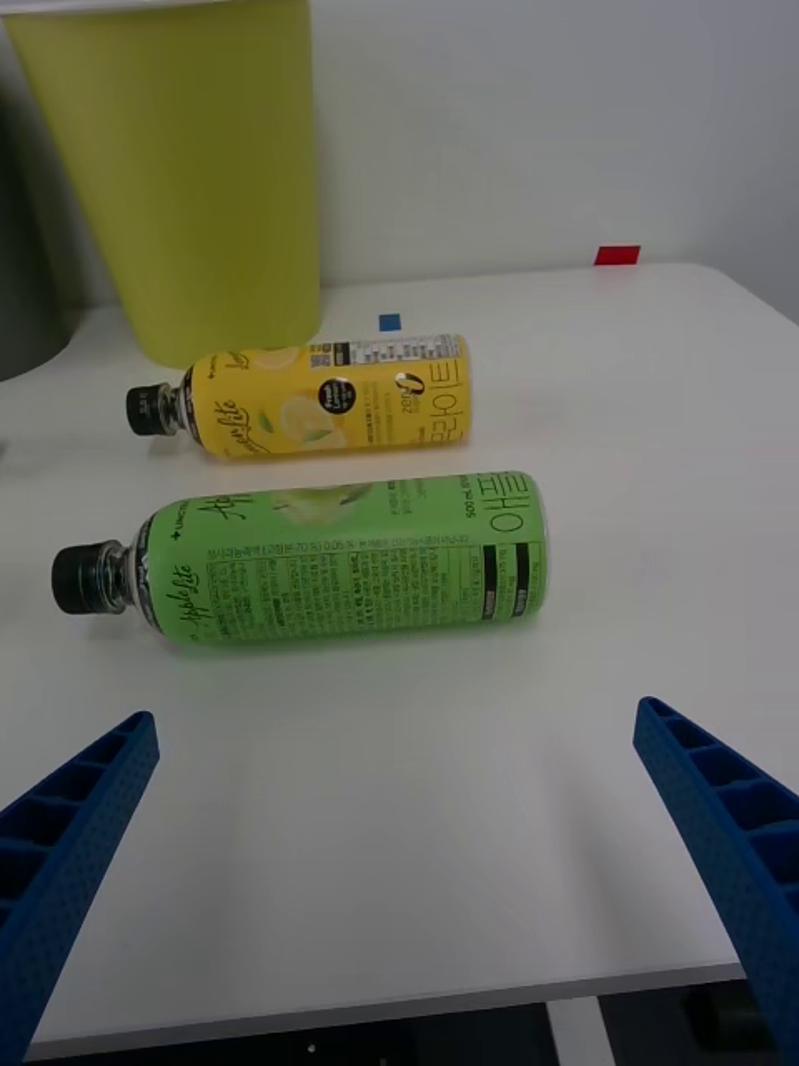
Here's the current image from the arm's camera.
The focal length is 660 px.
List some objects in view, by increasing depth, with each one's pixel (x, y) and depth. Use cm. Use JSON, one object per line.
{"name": "green bottle", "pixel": [463, 548], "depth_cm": 25.4}
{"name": "yellow bottle", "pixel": [400, 392], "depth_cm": 37.1}
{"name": "yellow-green bin", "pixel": [182, 132], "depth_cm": 40.0}
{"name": "blue tape piece", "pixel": [388, 322], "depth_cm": 57.2}
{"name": "red tape piece", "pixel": [606, 255], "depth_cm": 65.7}

